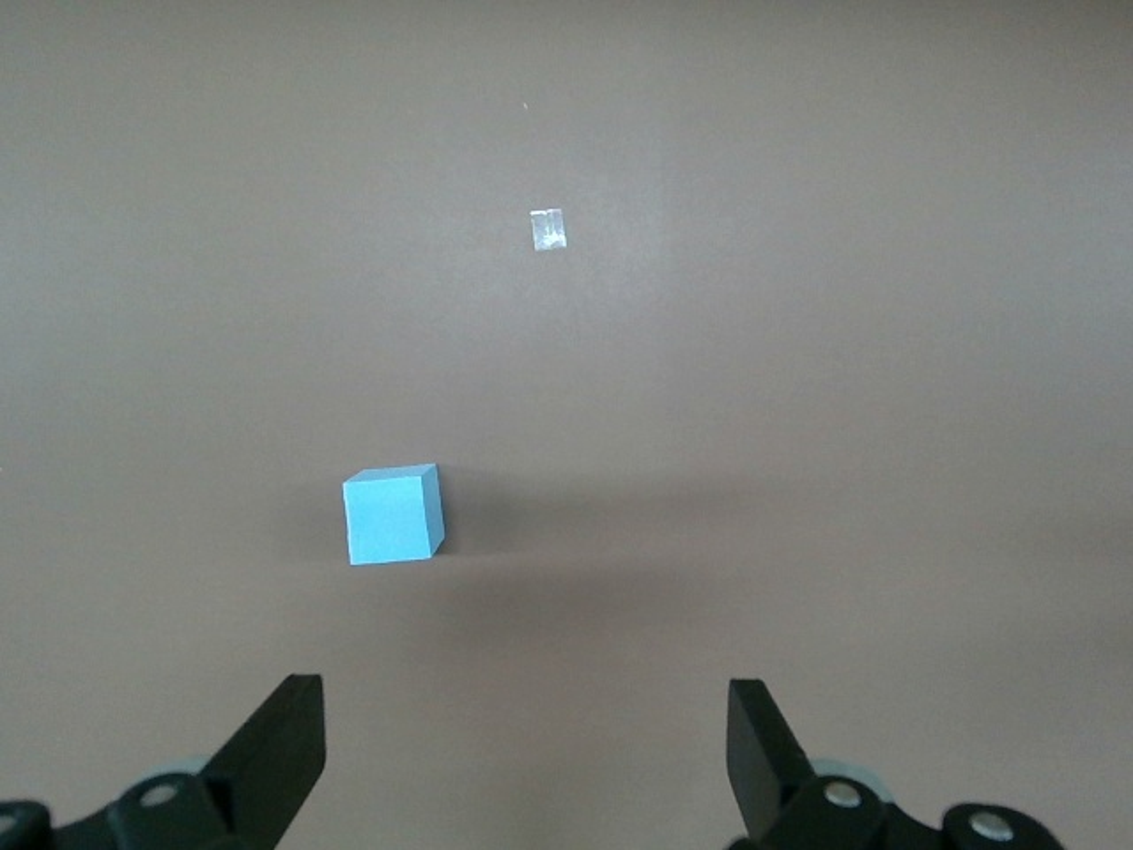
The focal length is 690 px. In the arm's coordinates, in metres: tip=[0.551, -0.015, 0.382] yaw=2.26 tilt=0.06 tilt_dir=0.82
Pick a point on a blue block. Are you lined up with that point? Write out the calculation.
Blue block: pixel (395, 523)
Where the gripper would land: (555, 440)
Error right in the picture ≈ -0.115 m
Error up in the picture ≈ -0.048 m
Picture right, in the arm's axes = (cos(yaw), sin(yaw)) = (cos(2.26), sin(2.26)) = (-0.636, 0.772)
Picture up, in the arm's axes = (-sin(yaw), cos(yaw)) = (-0.772, -0.636)
Move = error right · picture right + error up · picture up = -0.115 · (-0.636, 0.772) + (-0.048) · (-0.772, -0.636) = (0.110, -0.058) m
New position = tip + move = (0.551, -0.015) + (0.110, -0.058) = (0.661, -0.073) m
Distance to move = √(0.110² + (-0.058)²) = 0.124 m
Lined up (within 0.02 m)? 0.124 ≥ 0.02, so no
